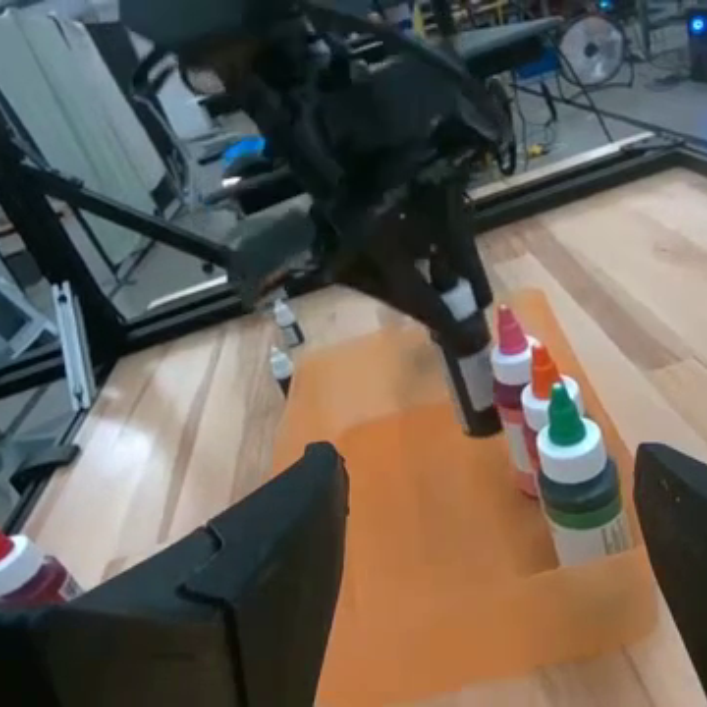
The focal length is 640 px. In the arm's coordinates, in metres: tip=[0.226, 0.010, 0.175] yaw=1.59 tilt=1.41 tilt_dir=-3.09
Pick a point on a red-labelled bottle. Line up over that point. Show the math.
Red-labelled bottle: at (22, 576)
Where the gripper would land: below the picture
Error right in the picture ~ -0.250 m
Error up in the picture ~ 0.131 m
Picture right, in the arm's axes = (cos(yaw), sin(yaw)) = (cos(1.59), sin(1.59)) = (-0.019, 1.000)
Picture up, in the arm's axes = (-sin(yaw), cos(yaw)) = (-1.000, -0.019)
Move = error right * picture right + error up * picture up = -0.250 * (-0.019, 1.000) + 0.131 * (-1.000, -0.019) = (-0.126, -0.252) m
Goal = tip + move = (0.226, 0.010) + (-0.126, -0.252) = (0.100, -0.242) m
Distance to move = sqrt((-0.126)**2 + (-0.252)**2) = 0.282 m
Lined up to begin with (within 0.02 m)? 0.282 >= 0.02, so no
